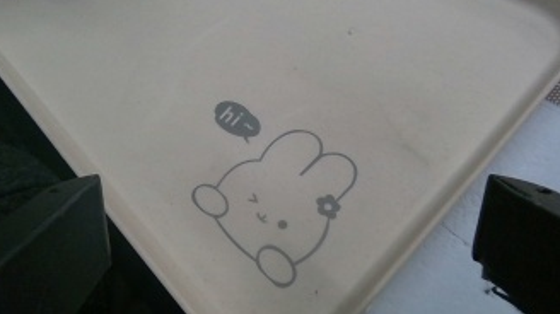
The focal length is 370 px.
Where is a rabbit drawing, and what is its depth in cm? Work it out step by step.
Location: (275, 205)
Edge pixels: (234, 245), (329, 152)
Apparent size = √((329 − 234)² + (245 − 152)²) = 133 px
Physical size ≈ 6.8 cm
Distance = focal length × physical size ÷ apparent size = 370 × 6.8 ÷ 133 = 18.9 cm
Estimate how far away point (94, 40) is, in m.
0.261
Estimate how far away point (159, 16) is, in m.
0.266
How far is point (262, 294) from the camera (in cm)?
16.3
